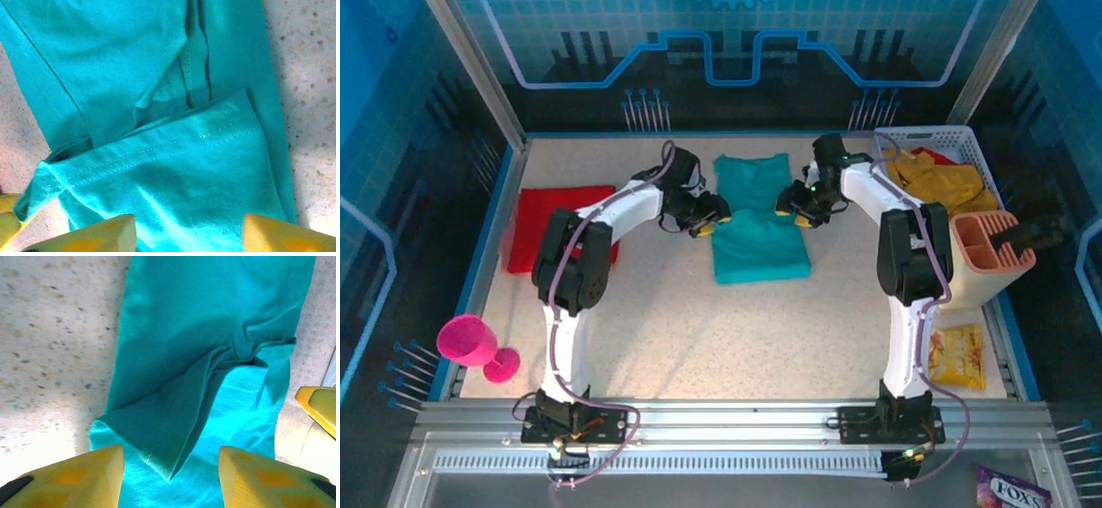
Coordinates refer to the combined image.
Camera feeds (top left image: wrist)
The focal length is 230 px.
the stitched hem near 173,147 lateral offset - 0.8 cm left.
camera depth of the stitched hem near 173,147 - 12.2 cm.
